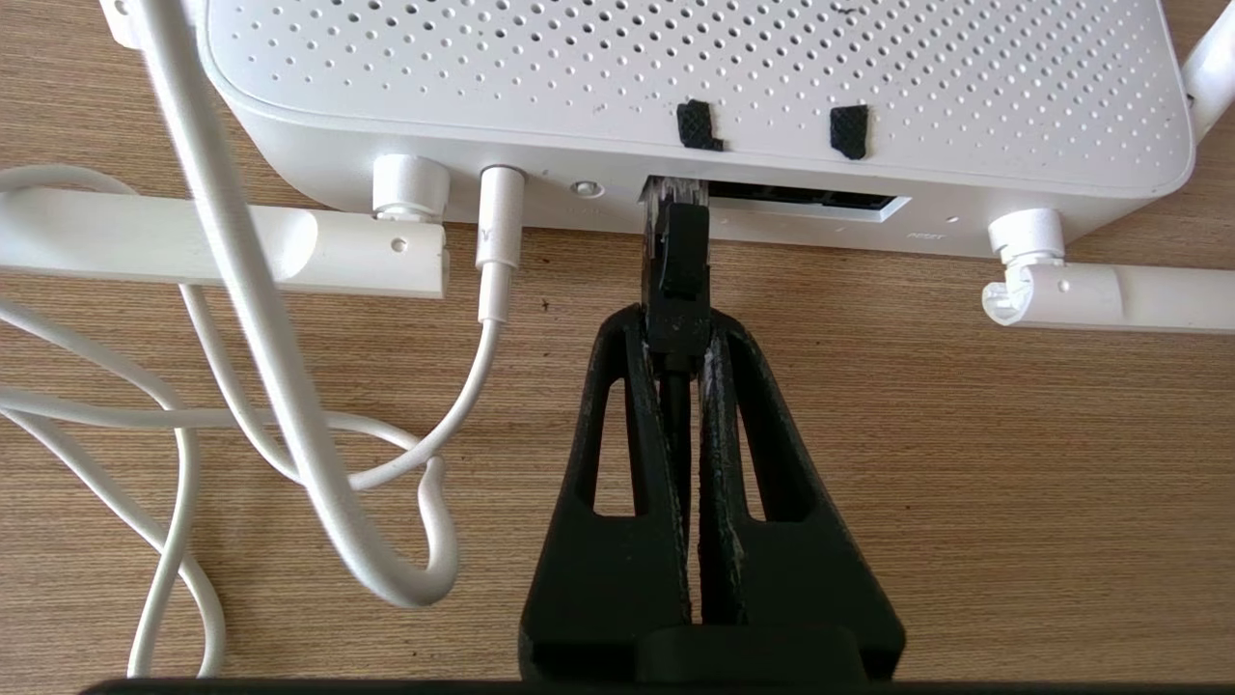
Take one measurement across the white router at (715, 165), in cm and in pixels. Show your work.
True span ≈ 19.8 cm
Edges: (271, 165), (1193, 165)
Span in pixels = 1193 − 271 = 922 px
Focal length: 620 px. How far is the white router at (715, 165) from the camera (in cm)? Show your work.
Depth = focal length × true span ÷ span in pixels = 620 × 19.8 ÷ 922 = 13.3 cm
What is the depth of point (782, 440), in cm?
9.6
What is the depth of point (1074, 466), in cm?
15.9
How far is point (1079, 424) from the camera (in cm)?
16.3
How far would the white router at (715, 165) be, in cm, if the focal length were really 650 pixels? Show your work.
Depth = focal length × true span ÷ span in pixels = 650 × 19.8 ÷ 922 = 14.0 cm
